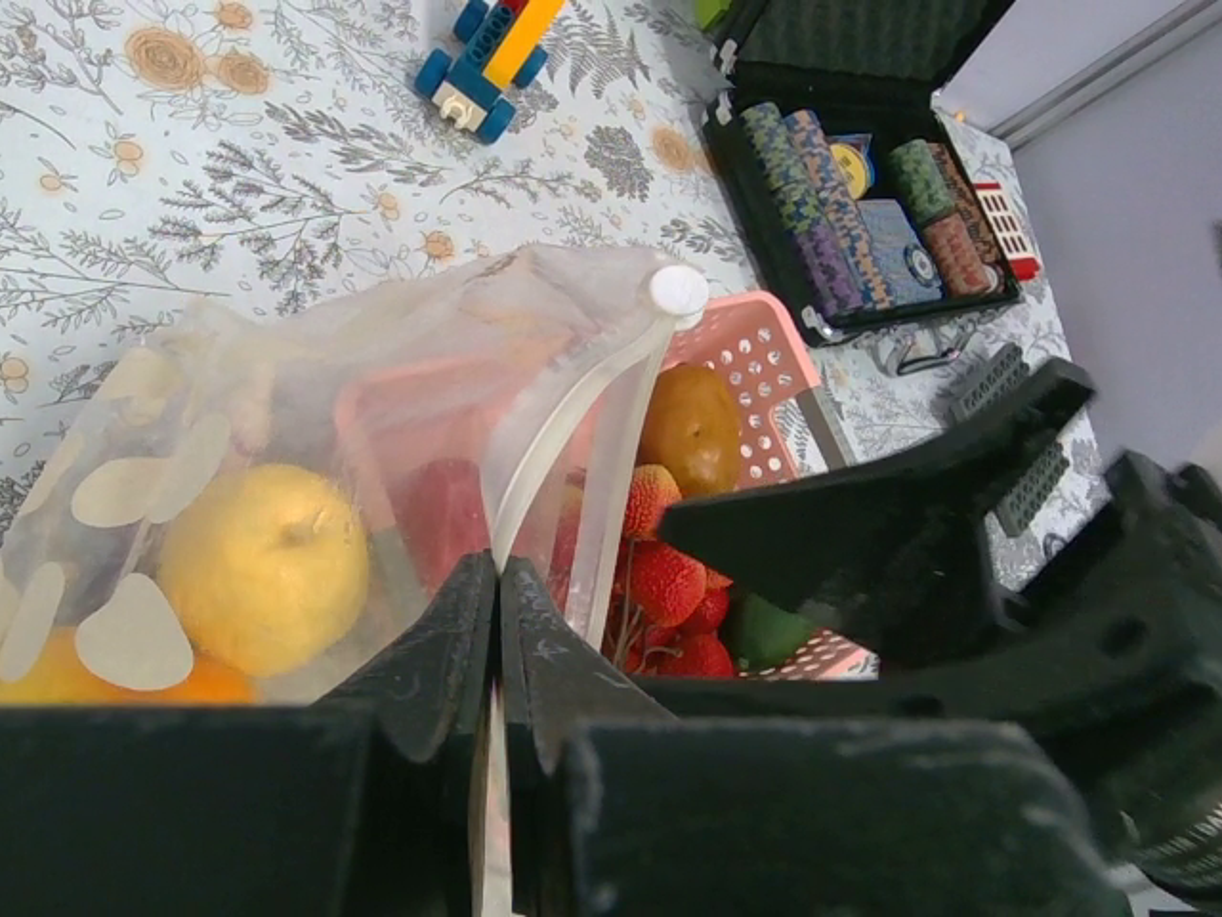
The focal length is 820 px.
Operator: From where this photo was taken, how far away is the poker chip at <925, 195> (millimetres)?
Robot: 707mm.
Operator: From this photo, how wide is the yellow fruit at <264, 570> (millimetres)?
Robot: 67mm.
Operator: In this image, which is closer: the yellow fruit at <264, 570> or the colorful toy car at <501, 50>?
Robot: The yellow fruit.
